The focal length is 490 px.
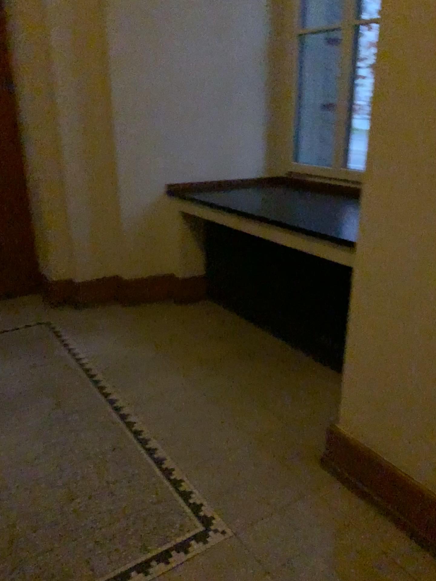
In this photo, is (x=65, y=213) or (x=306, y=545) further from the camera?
(x=65, y=213)

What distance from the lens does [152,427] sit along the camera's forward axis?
7.98 feet

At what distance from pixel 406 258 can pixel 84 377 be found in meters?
1.99

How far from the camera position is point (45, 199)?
384 centimetres

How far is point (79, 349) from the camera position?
3.21 meters

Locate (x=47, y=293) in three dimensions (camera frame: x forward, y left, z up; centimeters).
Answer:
(406, 142, -2)

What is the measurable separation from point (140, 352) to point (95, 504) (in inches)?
51.3

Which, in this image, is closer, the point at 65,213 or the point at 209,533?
the point at 209,533

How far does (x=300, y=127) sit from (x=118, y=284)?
1.99m

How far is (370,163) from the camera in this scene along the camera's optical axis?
1.69 m

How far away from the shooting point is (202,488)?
6.71 feet

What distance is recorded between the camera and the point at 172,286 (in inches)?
158

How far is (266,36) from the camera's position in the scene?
374 cm

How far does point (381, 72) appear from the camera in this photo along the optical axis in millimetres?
1570

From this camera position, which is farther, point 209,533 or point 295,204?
point 295,204

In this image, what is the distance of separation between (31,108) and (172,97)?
1.08 meters

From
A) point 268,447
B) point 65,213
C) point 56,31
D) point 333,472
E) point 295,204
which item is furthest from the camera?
point 295,204

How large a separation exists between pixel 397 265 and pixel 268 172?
2.63 metres

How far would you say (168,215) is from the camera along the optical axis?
388 centimetres

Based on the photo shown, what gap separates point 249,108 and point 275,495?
2.96 m

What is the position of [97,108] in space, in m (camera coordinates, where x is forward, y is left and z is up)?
(3.52, 0.88, 1.32)

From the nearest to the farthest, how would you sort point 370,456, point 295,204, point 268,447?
point 370,456 → point 268,447 → point 295,204

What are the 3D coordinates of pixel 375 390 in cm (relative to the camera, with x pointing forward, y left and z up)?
(188, -60, -39)
